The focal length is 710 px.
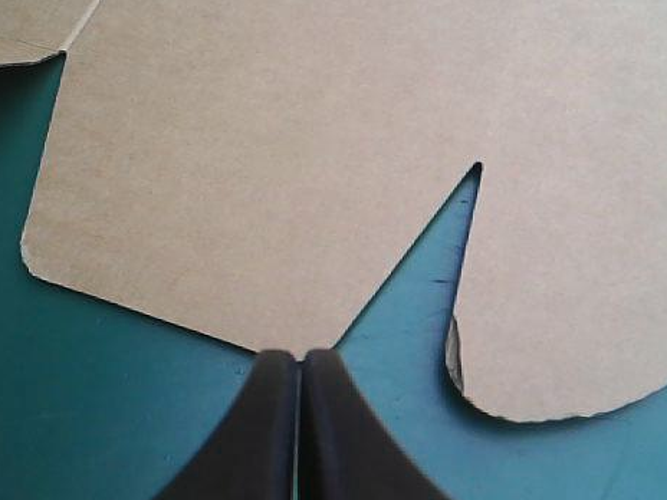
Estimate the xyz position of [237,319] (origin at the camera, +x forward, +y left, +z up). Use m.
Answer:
(0.231, 0.031, -0.023)

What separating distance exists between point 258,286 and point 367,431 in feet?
0.48

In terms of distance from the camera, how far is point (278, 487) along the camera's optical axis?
0.263ft

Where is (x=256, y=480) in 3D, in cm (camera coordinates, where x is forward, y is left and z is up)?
(8.0, 0.9, -2.5)

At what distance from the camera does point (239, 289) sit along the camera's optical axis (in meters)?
0.23

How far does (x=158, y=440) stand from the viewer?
221mm

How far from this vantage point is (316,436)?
0.303ft

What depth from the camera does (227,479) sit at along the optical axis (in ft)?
0.26

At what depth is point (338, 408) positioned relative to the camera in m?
0.10

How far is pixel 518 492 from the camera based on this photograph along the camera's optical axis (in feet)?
0.69

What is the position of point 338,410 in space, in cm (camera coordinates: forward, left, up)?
(9.7, -0.1, -2.2)

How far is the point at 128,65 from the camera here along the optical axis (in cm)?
27.3

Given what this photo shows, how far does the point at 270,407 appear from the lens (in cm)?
9.7
